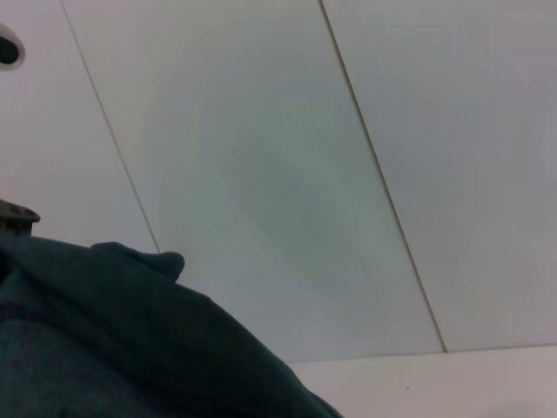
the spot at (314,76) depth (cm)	51.1
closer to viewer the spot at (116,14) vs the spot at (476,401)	spot at (476,401)
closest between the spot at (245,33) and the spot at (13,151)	spot at (245,33)
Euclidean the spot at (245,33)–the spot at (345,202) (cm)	20.2
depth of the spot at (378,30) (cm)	46.5
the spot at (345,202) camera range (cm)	52.7
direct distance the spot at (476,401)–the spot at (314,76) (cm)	32.3
